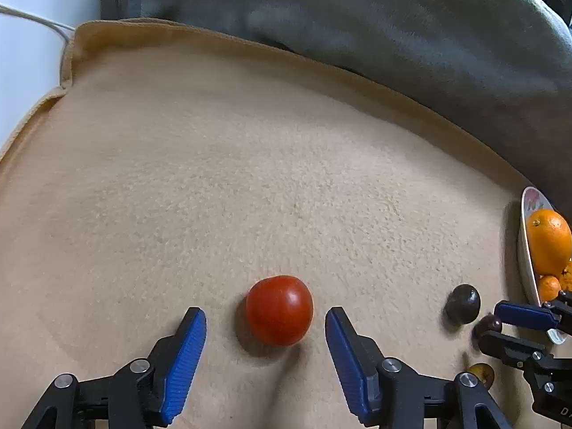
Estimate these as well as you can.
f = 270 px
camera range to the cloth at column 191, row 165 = 15.3 centimeters.
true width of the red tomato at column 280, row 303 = 3.0 centimeters.
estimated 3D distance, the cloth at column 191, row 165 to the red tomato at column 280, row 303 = 9.6 centimeters.
